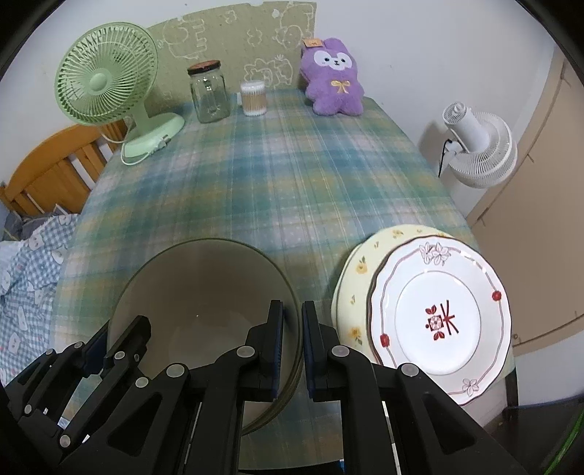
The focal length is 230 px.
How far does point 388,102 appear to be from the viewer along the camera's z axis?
535mm

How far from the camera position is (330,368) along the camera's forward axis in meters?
0.073

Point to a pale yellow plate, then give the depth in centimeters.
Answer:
(360, 263), 20.4 centimeters

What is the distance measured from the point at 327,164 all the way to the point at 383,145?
5.64 inches

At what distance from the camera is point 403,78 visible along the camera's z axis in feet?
1.487

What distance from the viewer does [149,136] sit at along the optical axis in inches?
14.88

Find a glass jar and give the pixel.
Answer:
[209, 93]

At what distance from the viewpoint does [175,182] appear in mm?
323

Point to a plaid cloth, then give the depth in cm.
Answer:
[274, 183], 31.5 cm

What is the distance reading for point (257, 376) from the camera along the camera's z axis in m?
0.069

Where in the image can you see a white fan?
[478,146]

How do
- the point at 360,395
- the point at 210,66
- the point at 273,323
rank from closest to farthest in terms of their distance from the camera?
the point at 360,395, the point at 273,323, the point at 210,66

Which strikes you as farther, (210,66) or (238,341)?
(210,66)

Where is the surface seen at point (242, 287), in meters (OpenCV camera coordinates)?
(-0.032, 0.025, 0.148)

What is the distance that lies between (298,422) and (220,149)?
0.418 metres

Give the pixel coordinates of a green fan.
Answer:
(110,91)

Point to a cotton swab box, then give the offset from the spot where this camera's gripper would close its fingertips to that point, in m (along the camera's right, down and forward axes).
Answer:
(253, 98), offset (-0.080, -0.355, 0.259)

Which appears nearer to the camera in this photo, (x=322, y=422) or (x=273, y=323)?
(x=273, y=323)

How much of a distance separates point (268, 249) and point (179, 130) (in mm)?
385

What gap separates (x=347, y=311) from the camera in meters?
0.182

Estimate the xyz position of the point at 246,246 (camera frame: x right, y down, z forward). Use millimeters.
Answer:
(-27, -2, 138)

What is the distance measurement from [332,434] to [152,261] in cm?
21.8

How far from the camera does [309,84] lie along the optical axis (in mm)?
404
